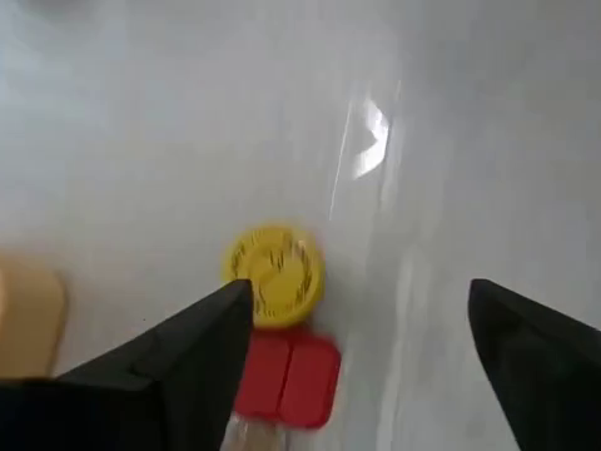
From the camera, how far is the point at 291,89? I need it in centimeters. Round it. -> around 31 centimeters
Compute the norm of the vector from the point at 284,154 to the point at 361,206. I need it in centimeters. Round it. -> around 7 centimeters
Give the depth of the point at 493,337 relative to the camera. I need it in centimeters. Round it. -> around 9 centimeters
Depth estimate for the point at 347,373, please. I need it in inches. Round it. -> around 11 inches
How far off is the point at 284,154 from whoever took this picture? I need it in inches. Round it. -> around 12 inches
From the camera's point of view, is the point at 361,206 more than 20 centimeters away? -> yes
